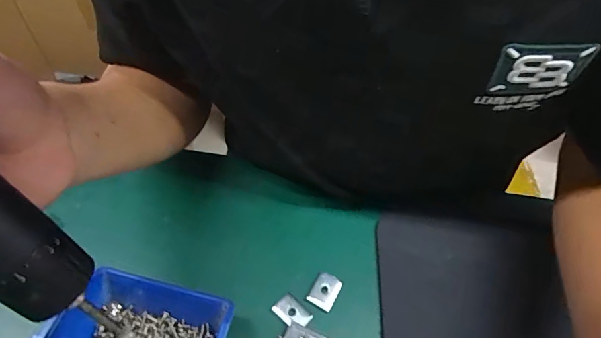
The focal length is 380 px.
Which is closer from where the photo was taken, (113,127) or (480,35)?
(480,35)

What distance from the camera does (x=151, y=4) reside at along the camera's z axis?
0.24 meters

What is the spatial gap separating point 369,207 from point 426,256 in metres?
0.07

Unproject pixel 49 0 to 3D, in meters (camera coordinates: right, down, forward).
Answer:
(-0.664, -0.443, 0.957)

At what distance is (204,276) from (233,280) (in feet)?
0.08

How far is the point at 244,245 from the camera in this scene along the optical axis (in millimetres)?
349

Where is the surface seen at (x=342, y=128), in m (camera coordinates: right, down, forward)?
(0.031, -0.030, 0.280)

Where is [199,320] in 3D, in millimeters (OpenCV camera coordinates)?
(-75, 111, 286)

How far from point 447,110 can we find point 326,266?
17.1 centimetres

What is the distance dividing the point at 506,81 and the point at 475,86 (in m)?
0.01

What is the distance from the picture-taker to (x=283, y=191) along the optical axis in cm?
37.7

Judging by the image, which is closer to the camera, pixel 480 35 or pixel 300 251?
pixel 480 35

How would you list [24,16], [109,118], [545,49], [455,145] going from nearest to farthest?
1. [545,49]
2. [109,118]
3. [455,145]
4. [24,16]

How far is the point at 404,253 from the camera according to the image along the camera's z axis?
352 mm

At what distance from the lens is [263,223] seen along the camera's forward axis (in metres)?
0.36

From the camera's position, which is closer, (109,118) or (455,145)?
(109,118)

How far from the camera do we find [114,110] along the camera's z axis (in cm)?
23.2

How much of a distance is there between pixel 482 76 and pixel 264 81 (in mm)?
132

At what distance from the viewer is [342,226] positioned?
1.199 feet

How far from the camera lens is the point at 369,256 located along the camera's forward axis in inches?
13.75

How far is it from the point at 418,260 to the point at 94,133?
279 millimetres

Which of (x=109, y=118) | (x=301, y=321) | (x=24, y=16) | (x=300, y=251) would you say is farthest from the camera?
(x=24, y=16)

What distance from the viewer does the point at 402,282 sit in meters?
0.34
